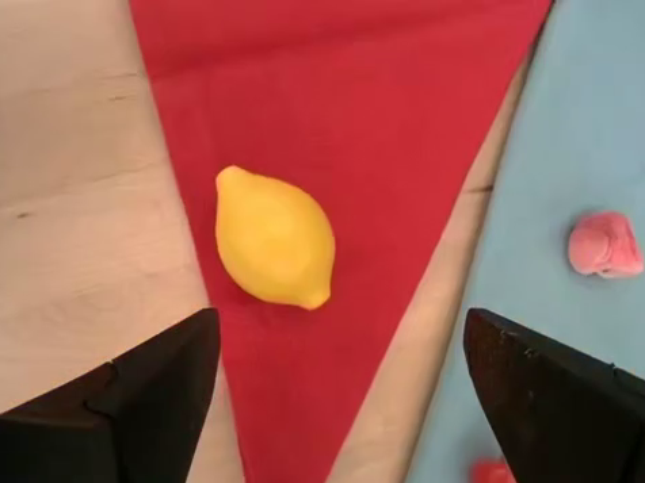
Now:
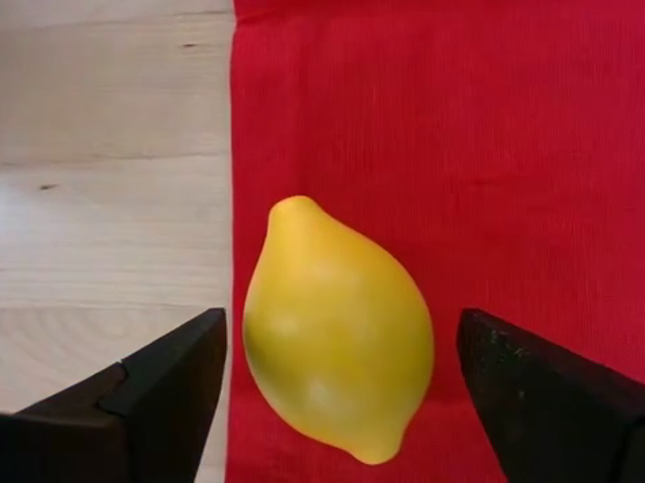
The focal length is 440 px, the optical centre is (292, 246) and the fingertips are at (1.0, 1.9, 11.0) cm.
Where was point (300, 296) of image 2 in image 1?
[249, 217]
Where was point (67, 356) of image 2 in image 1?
[72, 335]
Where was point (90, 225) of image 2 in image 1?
[68, 234]
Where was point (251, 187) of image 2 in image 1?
[187, 180]
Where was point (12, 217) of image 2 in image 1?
out of view
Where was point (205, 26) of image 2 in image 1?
[125, 84]
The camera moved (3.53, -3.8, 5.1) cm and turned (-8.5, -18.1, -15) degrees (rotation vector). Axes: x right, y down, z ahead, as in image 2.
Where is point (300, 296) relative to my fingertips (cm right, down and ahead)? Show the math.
Match in image 1: (249, 217)
Lens distortion: small
With the camera's turn undone = (249, 217) rotated by (8.5, 18.1, 15) degrees = (407, 157)
Disparity in y = 157 - 296 = -139 px
Pixels from centre = 157 - 246 = -89 px
Depth = (focal length · move down - pixels from centre · move ahead) / disparity = (440 · (-3.8) - (-89) · 5.1) / (-139) = (-1672 - (-453.9)) / (-139) = -1218.1 / (-139) = 8.8 cm
Right of the camera = (x - centre x) · depth / focal length = (300 - 292) · 8.8 / 440 = 0.2 cm
Down from the camera = (y - centre y) · depth / focal length = (296 - 246) · 8.8 / 440 = 1.0 cm
From the fingertips = (right, down, depth) - fingertips = (0.2, 1.0, 8.8) - (1.0, 1.9, 11.0) = (-0.8, -0.9, -2.2) cm
Between the fingers? maybe
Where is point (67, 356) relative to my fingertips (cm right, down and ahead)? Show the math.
Match in image 1: (72, 335)
Lens distortion: small
With the camera's turn undone = (72, 335) rotated by (8.5, 18.1, 15) degrees = (221, 227)
Disparity in x = 221 - 67 = 154 px
Pixels from centre = 221 - 292 = -71 px
Depth = (focal length · move right - pixels from centre · move ahead) / disparity = (440 · 3.53 - (-71) · 5.1) / 154 = (1553.2 - (-362.1)) / 154 = 1915.3 / 154 = 12.4 cm
Right of the camera = (x - centre x) · depth / focal length = (67 - 292) · 12.4 / 440 = -6.3 cm
Down from the camera = (y - centre y) · depth / focal length = (356 - 246) · 12.4 / 440 = 3.1 cm
From the fingertips = (right, down, depth) - fingertips = (-6.3, 3.1, 12.4) - (1.0, 1.9, 11.0) = (-7.3, 1.2, 1.4) cm
Between the fingers? no
